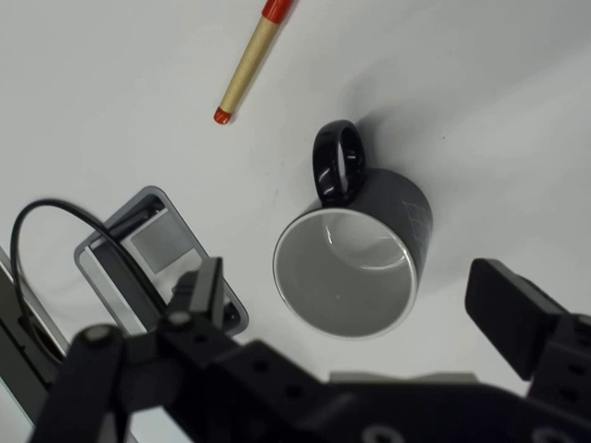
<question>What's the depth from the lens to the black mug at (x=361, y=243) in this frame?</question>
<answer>It's roughly 33.6 cm from the lens.</answer>
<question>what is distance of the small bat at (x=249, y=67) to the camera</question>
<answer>Its depth is about 32.9 cm.</answer>
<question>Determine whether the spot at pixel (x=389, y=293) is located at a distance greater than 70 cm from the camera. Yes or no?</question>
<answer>No.</answer>
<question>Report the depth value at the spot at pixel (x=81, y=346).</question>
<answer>10.0 cm.</answer>
